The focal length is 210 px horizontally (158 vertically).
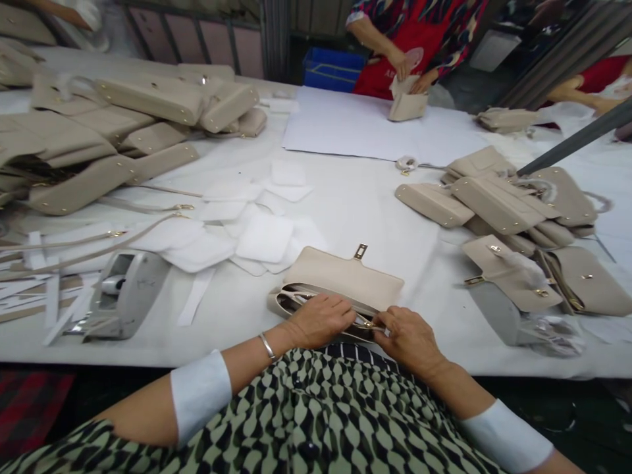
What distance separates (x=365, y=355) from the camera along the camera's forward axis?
322mm

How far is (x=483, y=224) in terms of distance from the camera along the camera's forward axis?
0.709 m

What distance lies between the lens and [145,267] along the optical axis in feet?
1.463

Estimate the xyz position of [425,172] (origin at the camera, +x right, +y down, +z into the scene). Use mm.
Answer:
(466, -364, 856)

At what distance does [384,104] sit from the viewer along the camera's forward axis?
1142 mm

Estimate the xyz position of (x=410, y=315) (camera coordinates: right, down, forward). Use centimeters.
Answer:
(16.2, 17.8, 34.9)

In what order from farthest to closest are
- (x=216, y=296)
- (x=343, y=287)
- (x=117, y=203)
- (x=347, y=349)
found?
(x=117, y=203) > (x=216, y=296) > (x=343, y=287) > (x=347, y=349)

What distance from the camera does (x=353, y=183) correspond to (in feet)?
2.456

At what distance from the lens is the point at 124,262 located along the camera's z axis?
0.436 meters

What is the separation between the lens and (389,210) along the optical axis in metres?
0.689

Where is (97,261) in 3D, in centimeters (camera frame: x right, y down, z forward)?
(-43.9, 6.5, 42.4)

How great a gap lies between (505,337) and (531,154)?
1204 millimetres

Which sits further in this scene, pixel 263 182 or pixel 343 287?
pixel 263 182

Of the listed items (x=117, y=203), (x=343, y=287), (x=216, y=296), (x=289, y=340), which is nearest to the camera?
(x=289, y=340)

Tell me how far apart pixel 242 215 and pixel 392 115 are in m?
1.018

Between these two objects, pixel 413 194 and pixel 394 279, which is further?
pixel 413 194

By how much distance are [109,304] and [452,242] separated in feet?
2.899

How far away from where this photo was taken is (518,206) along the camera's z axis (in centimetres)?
54.9

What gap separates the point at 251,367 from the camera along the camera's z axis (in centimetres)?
25.8

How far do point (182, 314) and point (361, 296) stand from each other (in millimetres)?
394

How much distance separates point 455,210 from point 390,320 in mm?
514

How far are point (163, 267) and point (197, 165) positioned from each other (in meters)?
0.497

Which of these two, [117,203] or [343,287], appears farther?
[117,203]
